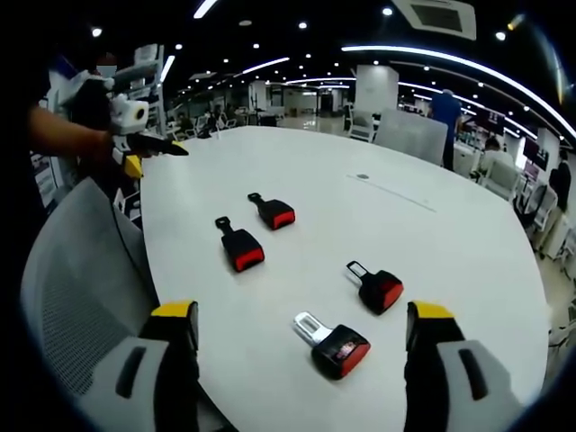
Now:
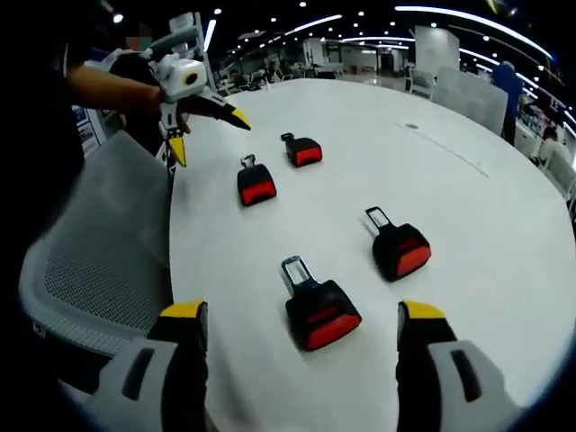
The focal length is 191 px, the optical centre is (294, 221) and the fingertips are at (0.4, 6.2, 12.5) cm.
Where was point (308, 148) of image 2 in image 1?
[283, 212]
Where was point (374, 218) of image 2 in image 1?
[355, 270]
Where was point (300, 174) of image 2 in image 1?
[277, 236]
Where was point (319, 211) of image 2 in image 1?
[306, 270]
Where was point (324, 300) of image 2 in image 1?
[341, 339]
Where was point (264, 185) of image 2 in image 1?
[254, 252]
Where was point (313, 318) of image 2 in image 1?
[340, 354]
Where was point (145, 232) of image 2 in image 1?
[122, 304]
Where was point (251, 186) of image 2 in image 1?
[243, 254]
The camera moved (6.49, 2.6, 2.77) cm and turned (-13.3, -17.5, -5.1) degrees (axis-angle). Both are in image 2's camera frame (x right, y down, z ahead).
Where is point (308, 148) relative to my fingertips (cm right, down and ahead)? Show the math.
Match in image 1: (283, 212)
Lens distortion: small
Without the rotation = (283, 212) rotated by (13.3, 17.5, 5.1) degrees = (346, 167)
Shift in x = 346 - 308 = 38 px
Pixels from centre = 346 - 294 = 52 px
Depth = (focal length * move right - pixels from centre * move ahead) / shift = (191 * 6.49 - 52 * 2.77) / 38 = (1239.59 - 144.04) / 38 = 1095.55 / 38 = 28.8 cm
Right of the camera: about 2.2 cm
Down from the camera: about -11.8 cm
From the fingertips = (right, down, depth) - fingertips = (2.2, -11.8, 28.8) - (0.4, 6.2, 12.5) = (1.8, -18.0, 16.3) cm
Between the fingers? no
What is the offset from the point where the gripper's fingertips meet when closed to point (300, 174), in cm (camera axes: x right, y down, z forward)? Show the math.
Match in image 1: (277, 236)
Lens distortion: small
Without the rotation = (277, 236) rotated by (13.3, 17.5, 5.1) degrees = (337, 192)
Shift in x = 337 - 300 = 37 px
Pixels from centre = 337 - 294 = 43 px
Depth = (focal length * move right - pixels from centre * move ahead) / shift = (191 * 6.49 - 43 * 2.77) / 37 = (1239.59 - 119.11) / 37 = 1120.48 / 37 = 30.3 cm
Right of the camera: about 0.9 cm
Down from the camera: about -7.8 cm
From the fingertips = (right, down, depth) - fingertips = (0.9, -7.8, 30.3) - (0.4, 6.2, 12.5) = (0.5, -14.0, 17.8) cm
Between the fingers? no
